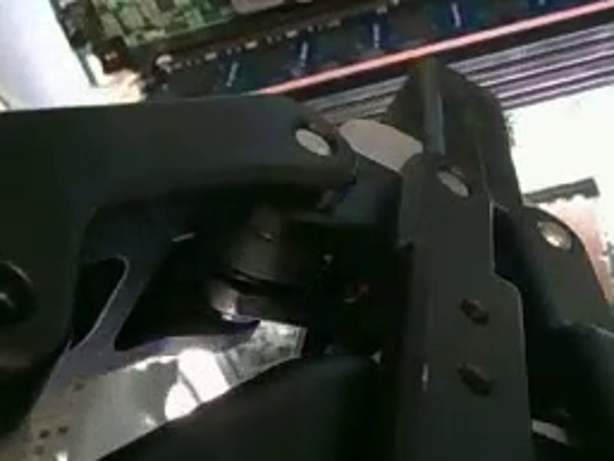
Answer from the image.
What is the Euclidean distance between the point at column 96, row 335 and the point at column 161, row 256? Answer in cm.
1 centimeter.
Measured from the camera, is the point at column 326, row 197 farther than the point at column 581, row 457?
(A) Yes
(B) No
(A)
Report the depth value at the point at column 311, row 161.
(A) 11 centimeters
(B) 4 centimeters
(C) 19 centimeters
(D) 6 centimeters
(A)
